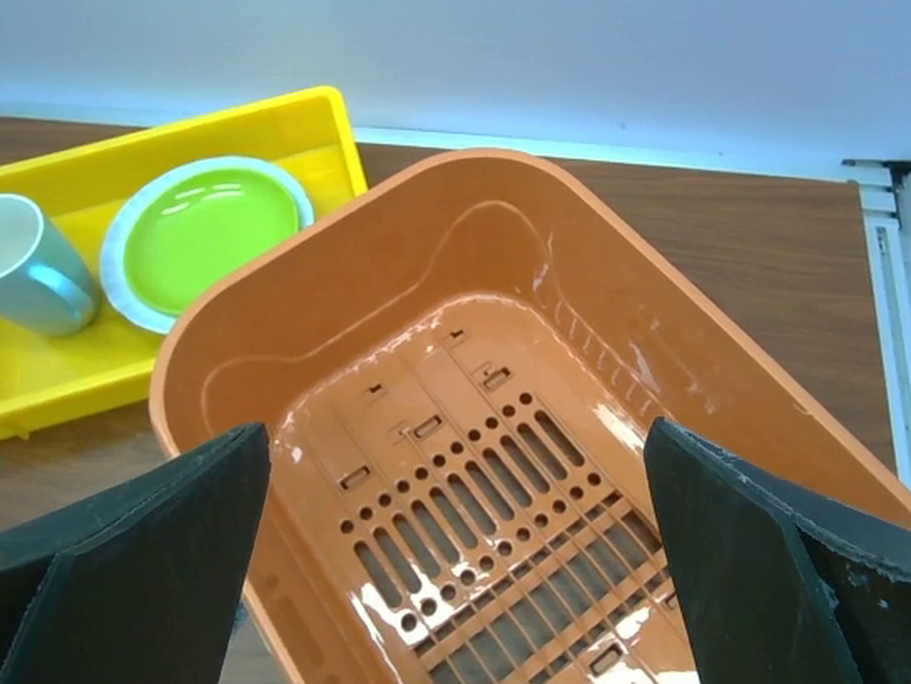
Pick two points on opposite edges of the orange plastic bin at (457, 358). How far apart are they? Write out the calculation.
True span ≈ 27.4 cm
Edges: (288, 675), (701, 296)
Span in the image = √((701 - 288)² + (675 - 296)²) = 561 px
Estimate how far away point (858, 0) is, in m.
0.480
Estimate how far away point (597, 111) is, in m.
0.607
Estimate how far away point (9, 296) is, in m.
0.483
